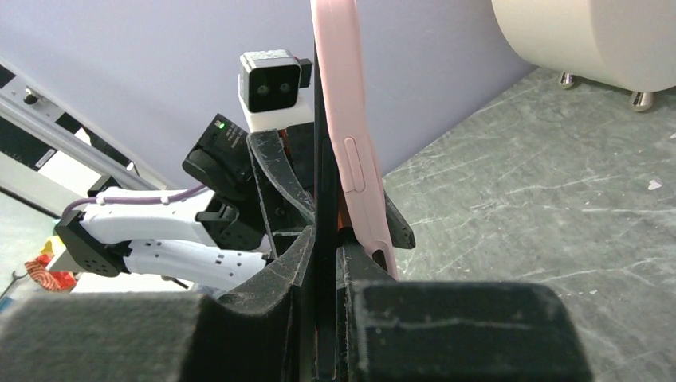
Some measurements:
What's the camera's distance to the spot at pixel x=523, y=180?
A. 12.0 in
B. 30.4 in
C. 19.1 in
C. 19.1 in

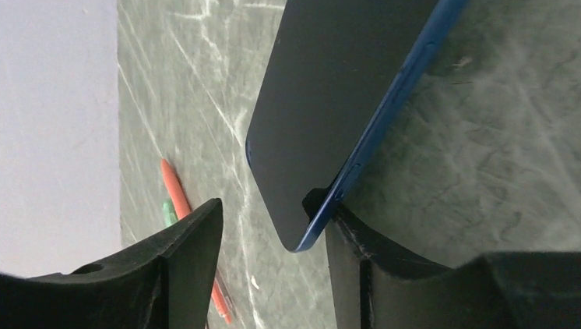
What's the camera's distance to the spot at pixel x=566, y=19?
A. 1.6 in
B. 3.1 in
B. 3.1 in

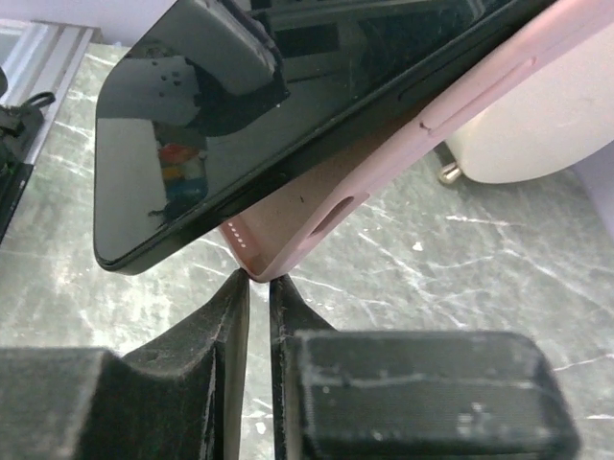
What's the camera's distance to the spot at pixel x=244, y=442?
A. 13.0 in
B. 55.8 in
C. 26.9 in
A. 13.0 in

